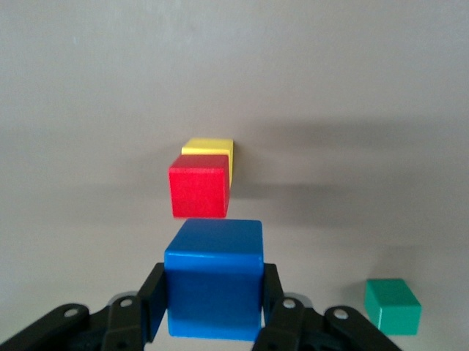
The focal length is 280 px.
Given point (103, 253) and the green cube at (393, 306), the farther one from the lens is point (103, 253).
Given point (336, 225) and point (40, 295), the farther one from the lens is point (40, 295).
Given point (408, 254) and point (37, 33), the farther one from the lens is point (408, 254).
